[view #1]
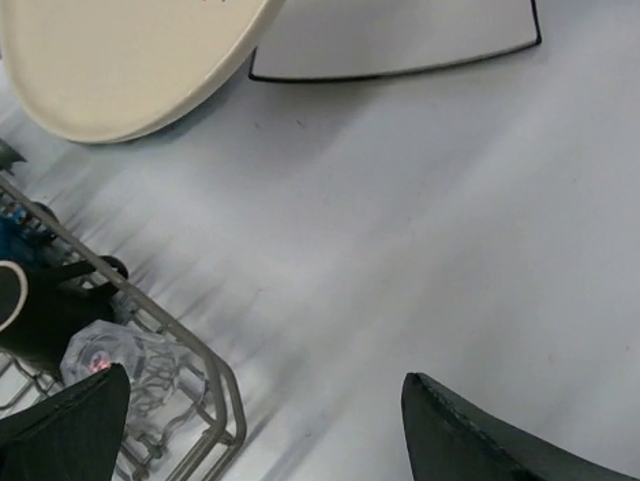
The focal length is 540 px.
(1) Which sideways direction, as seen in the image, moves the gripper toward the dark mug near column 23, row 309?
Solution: left
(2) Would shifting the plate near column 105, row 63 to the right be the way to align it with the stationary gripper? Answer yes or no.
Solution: Yes
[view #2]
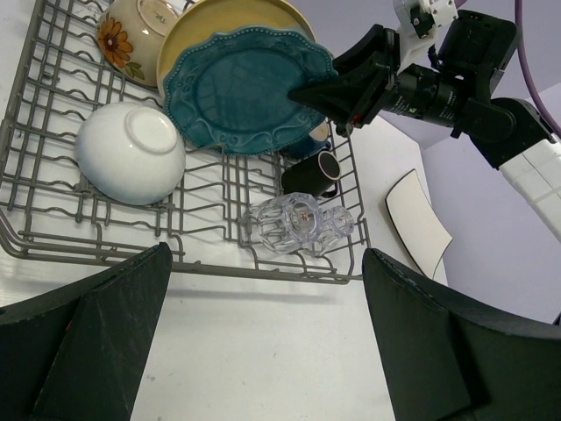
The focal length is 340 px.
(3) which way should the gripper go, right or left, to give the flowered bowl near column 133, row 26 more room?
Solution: right
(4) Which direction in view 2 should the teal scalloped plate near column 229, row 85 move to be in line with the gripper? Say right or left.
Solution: right
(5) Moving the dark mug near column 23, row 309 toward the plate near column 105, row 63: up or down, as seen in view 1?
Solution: up
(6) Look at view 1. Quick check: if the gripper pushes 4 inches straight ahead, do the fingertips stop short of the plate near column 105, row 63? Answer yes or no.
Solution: Yes
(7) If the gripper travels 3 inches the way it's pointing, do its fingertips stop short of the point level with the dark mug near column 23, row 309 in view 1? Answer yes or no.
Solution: Yes
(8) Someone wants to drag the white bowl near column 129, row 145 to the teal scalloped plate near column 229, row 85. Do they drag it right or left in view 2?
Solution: right
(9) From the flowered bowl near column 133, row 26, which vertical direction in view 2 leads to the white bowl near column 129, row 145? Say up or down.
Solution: down
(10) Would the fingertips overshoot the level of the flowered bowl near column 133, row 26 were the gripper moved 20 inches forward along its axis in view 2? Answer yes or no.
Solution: Yes
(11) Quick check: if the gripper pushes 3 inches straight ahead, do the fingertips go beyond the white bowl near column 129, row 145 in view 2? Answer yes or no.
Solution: No
